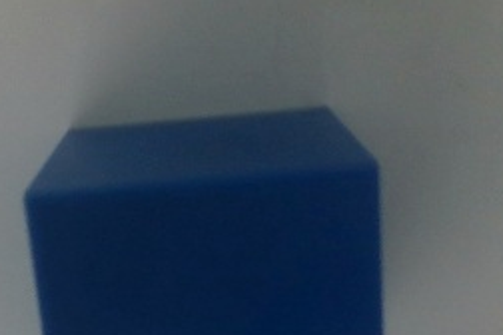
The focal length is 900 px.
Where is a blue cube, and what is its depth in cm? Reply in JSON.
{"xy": [202, 218], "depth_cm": 13.0}
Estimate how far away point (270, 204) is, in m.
0.130
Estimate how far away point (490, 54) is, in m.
0.171
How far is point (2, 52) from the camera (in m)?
0.171
